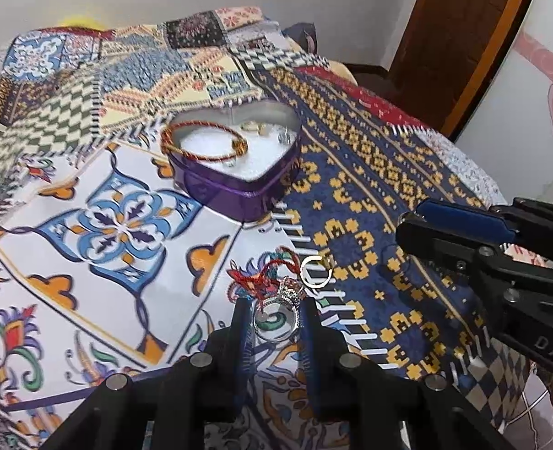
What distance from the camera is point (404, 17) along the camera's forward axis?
1.493m

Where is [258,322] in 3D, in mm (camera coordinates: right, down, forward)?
(-9, 51, 140)

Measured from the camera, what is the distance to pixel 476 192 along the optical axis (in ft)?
0.751

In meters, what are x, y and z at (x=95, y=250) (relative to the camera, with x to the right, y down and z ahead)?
(-0.110, 0.015, 0.145)

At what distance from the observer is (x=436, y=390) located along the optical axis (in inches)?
2.36

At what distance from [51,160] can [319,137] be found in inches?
9.52

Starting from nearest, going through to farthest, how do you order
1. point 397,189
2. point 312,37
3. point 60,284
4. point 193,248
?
point 60,284, point 193,248, point 397,189, point 312,37

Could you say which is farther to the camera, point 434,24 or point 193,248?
point 434,24

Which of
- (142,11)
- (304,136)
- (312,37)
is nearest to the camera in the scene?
(304,136)

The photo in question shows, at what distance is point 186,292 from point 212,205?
0.062m

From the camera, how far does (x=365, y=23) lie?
1521mm

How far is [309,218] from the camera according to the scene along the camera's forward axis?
18.3 centimetres

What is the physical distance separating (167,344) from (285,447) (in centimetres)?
7.0

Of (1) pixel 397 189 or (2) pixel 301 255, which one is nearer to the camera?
(2) pixel 301 255

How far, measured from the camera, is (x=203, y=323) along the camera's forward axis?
5.09 inches

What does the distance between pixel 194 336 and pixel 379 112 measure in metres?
0.283

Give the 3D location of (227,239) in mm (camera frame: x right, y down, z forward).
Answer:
(-30, 9, 170)

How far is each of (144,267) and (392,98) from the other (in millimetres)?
2142

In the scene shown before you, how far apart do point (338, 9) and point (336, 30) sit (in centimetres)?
16.2

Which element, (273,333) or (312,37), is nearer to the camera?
(273,333)

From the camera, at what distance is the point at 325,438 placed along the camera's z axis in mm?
100

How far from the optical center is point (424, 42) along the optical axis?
4.765 feet

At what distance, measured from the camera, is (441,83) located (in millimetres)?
1460
